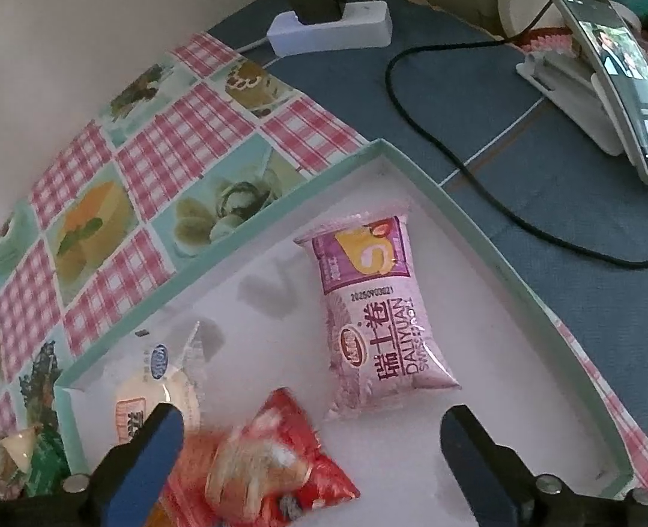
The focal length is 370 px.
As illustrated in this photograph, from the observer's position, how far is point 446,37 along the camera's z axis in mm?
285

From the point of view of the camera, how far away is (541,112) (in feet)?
0.749

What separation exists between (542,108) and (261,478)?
30.2 cm

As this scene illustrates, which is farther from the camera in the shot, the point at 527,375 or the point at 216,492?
the point at 527,375

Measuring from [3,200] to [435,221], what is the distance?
524 millimetres

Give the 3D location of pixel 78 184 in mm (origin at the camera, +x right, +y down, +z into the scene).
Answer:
(-266, -95, 336)

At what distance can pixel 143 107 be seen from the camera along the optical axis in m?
0.350

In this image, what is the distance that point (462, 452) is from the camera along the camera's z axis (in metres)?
0.083

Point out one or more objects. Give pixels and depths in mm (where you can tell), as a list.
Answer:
- clear-wrapped round bun [152,393]
- shallow white tray [477,237]: 179 mm
- checked tablecloth [158,140]: 325 mm
- pink Swiss-roll packet [378,315]: 163 mm
- red snack packet [284,459]: 142 mm

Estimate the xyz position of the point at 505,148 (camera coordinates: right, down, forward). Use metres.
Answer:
(0.124, -0.082, 0.224)

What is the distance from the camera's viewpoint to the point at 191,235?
0.866ft

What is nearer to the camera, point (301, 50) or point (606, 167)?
point (606, 167)

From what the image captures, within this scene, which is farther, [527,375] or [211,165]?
[211,165]

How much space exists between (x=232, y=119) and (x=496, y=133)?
0.216 meters

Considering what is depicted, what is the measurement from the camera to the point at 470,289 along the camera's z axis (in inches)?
7.34

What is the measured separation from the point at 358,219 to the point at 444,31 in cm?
24.3

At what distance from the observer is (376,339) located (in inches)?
6.27

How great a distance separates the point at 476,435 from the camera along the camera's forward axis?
0.081 m
